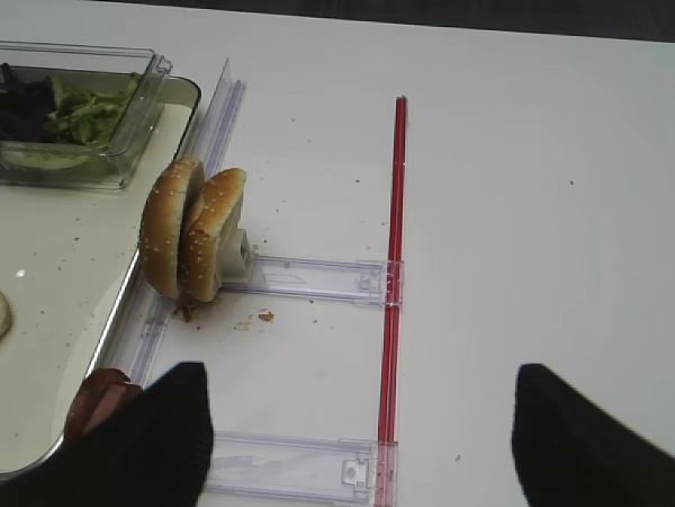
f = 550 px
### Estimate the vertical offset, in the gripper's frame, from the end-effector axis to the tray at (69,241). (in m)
The TCP, moving up or down in the gripper frame to center on the tray at (69,241), needs to go 0.074 meters down.

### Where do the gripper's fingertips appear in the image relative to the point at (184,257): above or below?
The gripper's fingertips appear below the point at (184,257) in the image.

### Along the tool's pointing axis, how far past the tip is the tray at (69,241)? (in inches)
It's 11.8 inches.

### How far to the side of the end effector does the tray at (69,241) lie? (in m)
For the tray at (69,241): 0.223 meters to the left.

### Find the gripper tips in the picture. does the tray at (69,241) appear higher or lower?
The tray at (69,241) is higher in the picture.

